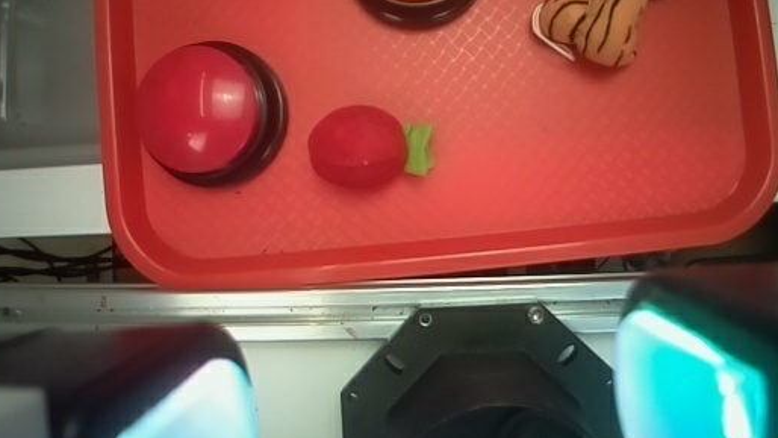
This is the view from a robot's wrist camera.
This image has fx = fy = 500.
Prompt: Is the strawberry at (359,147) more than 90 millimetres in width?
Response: No

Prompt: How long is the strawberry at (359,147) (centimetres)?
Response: 7 centimetres or so.

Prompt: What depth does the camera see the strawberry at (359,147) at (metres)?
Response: About 0.26 metres.

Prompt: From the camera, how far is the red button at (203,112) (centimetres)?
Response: About 26 centimetres.

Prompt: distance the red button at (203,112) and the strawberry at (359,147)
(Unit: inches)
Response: Looks like 3 inches.

